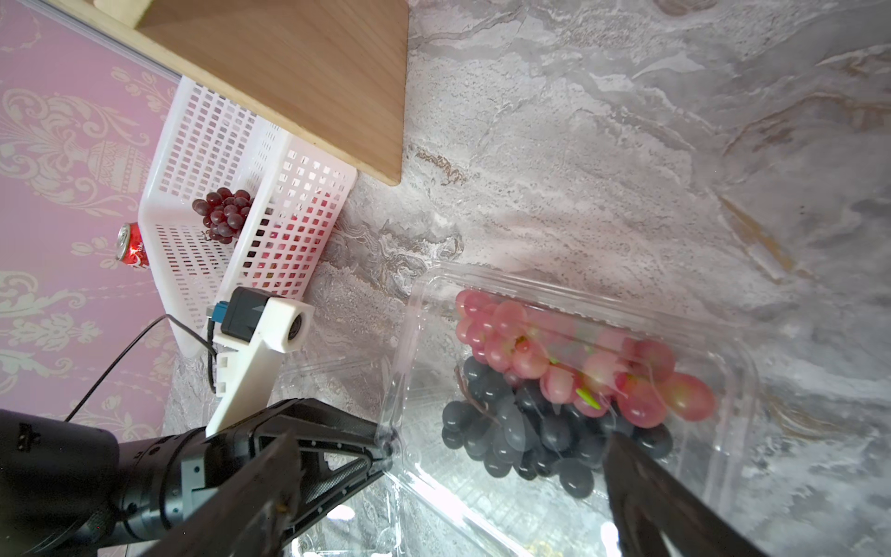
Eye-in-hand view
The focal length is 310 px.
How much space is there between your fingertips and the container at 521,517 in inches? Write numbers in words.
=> Six inches.
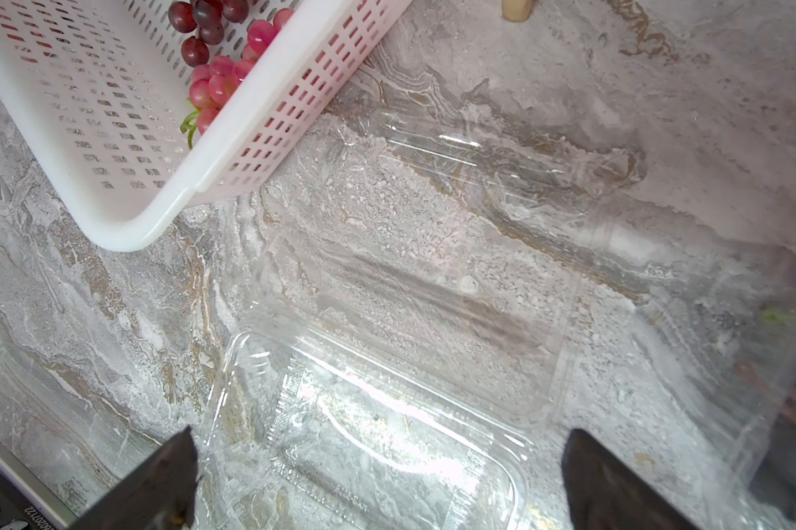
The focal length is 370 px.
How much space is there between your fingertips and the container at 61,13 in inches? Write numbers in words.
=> Fourteen inches.
